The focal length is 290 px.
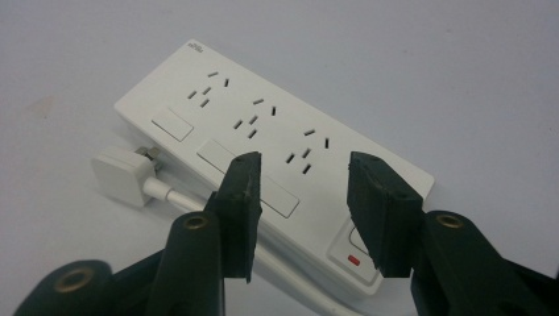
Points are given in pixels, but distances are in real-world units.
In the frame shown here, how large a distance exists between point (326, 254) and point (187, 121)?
12.5 centimetres

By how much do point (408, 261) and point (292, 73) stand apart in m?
0.20

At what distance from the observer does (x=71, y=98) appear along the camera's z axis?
0.787 feet

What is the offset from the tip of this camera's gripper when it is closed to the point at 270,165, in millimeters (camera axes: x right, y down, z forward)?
(-14, -2, 71)

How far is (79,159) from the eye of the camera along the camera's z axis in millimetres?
215

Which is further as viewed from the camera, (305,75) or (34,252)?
(305,75)

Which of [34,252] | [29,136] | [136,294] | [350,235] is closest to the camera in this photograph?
[136,294]

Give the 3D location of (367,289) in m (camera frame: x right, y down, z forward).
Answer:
(0.047, 0.070, 0.152)

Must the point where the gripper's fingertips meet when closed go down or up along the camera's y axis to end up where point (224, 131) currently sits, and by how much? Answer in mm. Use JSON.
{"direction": "up", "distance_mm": 25}

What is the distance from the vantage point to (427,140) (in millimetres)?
218

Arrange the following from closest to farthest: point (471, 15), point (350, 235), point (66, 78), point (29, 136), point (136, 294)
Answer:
point (136, 294) → point (350, 235) → point (29, 136) → point (66, 78) → point (471, 15)

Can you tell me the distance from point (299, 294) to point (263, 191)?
66 millimetres

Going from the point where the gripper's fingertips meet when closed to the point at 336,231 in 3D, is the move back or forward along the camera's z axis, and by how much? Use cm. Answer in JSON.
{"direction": "forward", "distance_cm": 5.2}

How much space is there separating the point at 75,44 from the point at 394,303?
340mm

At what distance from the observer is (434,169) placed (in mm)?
207

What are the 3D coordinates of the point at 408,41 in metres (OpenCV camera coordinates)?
(0.119, -0.107, 0.262)

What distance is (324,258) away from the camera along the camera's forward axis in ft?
0.52

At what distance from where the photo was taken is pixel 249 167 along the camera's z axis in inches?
3.58

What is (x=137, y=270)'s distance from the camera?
2.51 inches

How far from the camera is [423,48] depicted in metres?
0.26

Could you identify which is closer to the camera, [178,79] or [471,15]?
[178,79]

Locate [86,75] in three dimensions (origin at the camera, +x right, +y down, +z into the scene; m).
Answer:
(-0.170, -0.072, 0.251)

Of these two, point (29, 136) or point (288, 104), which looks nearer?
point (288, 104)

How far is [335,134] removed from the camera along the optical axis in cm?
19.2

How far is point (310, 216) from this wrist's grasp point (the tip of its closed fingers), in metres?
0.06

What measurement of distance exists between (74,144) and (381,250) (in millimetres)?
237

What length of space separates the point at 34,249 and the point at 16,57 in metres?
0.19
